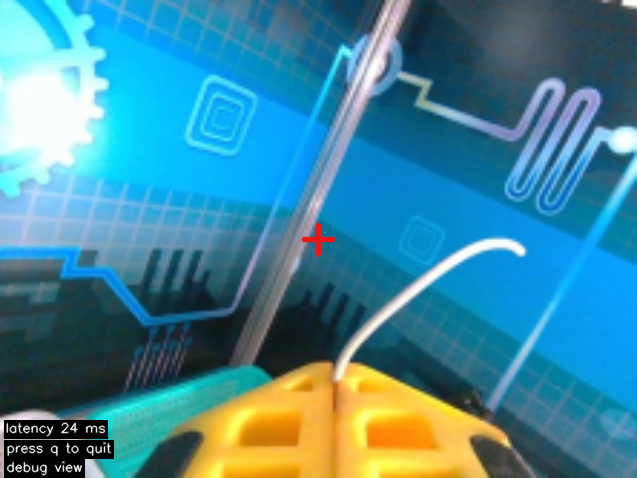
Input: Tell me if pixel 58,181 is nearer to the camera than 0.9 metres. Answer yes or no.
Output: yes
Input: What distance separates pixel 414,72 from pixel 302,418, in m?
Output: From pixel 414,72 to pixel 302,418 it is 0.832 metres.
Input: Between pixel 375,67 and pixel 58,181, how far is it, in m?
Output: The actual distance between pixel 58,181 and pixel 375,67 is close to 0.595 metres.
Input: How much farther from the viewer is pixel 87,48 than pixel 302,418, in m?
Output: Along the depth axis, pixel 87,48 lies beyond pixel 302,418 by 0.431 metres.
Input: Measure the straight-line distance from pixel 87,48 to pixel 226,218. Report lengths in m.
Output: Pixel 226,218 lies at a distance from pixel 87,48 of about 0.362 metres.
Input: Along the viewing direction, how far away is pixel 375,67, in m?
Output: The range from the camera to pixel 375,67 is 0.835 metres.
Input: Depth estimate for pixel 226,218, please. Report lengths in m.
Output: Pixel 226,218 appears at a camera distance of 0.794 metres.
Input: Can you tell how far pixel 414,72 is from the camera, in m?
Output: The distance from the camera to pixel 414,72 is 0.802 metres.
